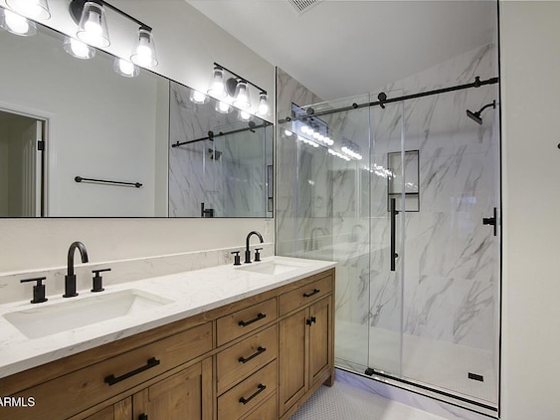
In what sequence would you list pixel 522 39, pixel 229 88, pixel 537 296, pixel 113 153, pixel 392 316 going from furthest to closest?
pixel 392 316 → pixel 229 88 → pixel 113 153 → pixel 537 296 → pixel 522 39

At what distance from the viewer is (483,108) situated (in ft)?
6.84

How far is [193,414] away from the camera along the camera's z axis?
1.01 metres

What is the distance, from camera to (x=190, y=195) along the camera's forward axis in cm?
173

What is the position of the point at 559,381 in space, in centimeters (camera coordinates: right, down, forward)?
(84, 52, 82)

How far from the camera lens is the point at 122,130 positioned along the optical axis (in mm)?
1413

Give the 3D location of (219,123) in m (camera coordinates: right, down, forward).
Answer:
(-0.43, -0.61, 1.94)

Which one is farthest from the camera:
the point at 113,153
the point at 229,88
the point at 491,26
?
the point at 229,88

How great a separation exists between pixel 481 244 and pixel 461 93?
4.53 ft

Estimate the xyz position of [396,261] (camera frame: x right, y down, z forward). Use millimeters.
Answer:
(967, 425, 2267)

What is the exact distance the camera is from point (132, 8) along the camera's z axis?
142 cm

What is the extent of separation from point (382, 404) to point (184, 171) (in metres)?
1.98

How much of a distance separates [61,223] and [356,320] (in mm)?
2117

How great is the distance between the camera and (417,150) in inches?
105

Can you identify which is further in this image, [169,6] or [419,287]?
[419,287]

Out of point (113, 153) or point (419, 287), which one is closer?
point (113, 153)

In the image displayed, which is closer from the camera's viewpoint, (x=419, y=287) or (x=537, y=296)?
(x=537, y=296)

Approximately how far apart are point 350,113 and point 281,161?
2.28ft

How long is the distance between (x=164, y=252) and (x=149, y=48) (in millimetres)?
1089

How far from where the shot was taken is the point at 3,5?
40.9 inches

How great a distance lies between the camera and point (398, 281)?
2.33 m

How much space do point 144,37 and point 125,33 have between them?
90 mm

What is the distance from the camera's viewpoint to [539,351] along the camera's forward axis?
0.75 metres
